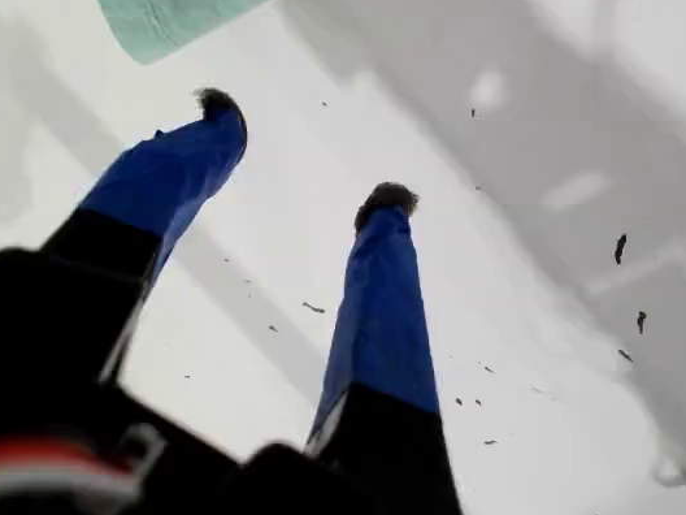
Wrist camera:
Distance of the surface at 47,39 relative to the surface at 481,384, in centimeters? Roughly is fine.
23
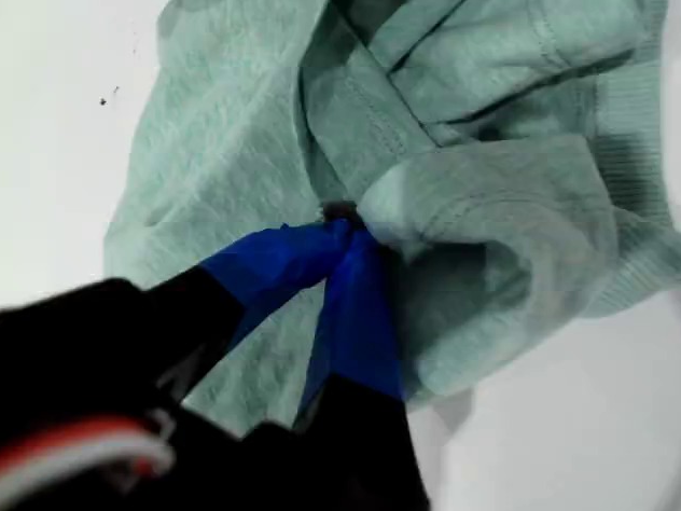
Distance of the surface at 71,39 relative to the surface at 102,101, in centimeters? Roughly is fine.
4
